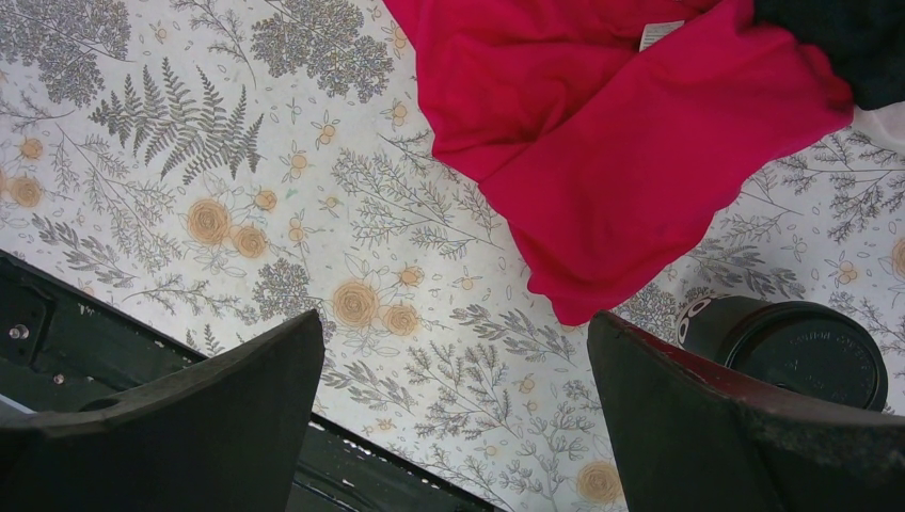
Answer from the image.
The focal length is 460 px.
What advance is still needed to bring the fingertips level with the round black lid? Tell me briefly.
Something like 4.1cm.
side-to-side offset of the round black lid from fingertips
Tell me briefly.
Estimate: 19.5cm to the right.
